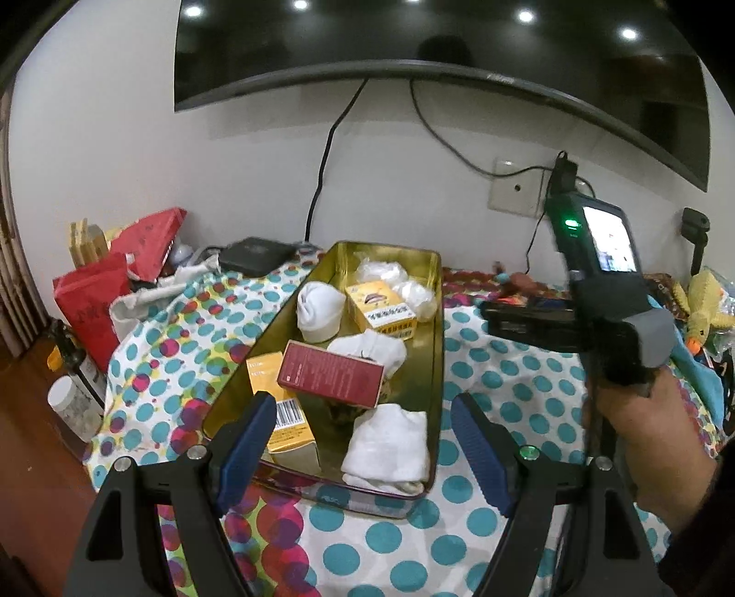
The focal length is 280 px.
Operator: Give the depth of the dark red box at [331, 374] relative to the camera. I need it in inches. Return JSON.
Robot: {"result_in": 6.4}
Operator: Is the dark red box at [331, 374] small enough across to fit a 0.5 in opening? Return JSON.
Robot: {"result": false}
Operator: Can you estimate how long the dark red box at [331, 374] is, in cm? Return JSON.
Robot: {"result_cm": 6.2}
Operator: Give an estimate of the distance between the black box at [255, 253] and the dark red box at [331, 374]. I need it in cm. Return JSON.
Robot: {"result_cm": 36.4}
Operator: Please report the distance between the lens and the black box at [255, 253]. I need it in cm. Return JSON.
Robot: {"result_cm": 45.3}
